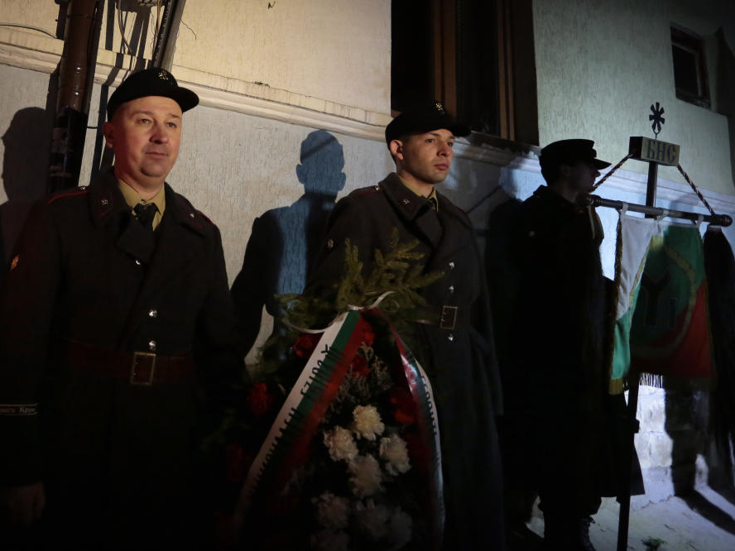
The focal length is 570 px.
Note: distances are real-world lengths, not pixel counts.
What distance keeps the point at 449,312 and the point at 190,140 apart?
1.58 meters

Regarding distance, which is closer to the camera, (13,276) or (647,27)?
(13,276)

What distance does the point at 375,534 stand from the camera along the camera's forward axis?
75.8 inches

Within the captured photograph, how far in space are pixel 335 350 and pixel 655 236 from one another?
233 cm

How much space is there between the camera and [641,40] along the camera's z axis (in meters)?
5.10

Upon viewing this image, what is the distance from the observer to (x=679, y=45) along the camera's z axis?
555cm

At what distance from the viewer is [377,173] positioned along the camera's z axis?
3.52 metres

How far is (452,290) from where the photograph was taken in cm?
265

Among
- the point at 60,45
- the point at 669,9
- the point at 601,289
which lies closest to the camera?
the point at 60,45

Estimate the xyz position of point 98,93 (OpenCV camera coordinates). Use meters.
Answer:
(-1.30, -0.88, 2.72)

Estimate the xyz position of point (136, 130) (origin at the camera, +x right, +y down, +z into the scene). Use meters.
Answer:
(-0.85, -0.53, 2.08)

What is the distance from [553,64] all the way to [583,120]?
51 centimetres

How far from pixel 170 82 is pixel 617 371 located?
2671 mm

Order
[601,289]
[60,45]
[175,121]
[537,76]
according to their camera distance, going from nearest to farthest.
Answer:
[175,121] → [60,45] → [601,289] → [537,76]

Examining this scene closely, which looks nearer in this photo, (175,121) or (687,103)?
(175,121)

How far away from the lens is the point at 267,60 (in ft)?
10.6

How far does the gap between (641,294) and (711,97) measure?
327cm

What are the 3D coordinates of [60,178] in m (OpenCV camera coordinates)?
(-1.31, -0.41, 2.39)

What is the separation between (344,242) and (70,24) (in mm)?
1573

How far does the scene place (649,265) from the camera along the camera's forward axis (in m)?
3.47

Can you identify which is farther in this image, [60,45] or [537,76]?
[537,76]

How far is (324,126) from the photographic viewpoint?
3.35 meters

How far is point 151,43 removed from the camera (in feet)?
9.46
